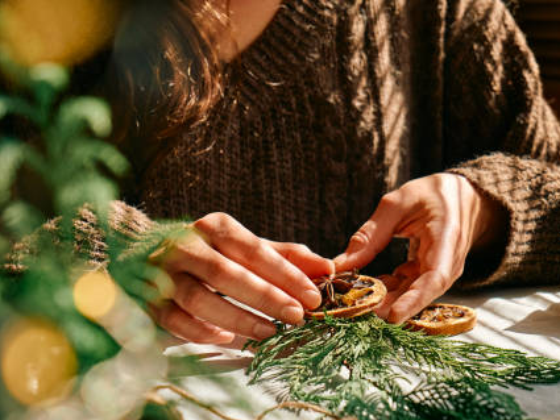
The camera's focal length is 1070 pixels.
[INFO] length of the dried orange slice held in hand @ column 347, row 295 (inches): 2.7
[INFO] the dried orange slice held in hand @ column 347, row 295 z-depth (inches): 34.2
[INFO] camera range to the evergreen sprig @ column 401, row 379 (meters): 0.788
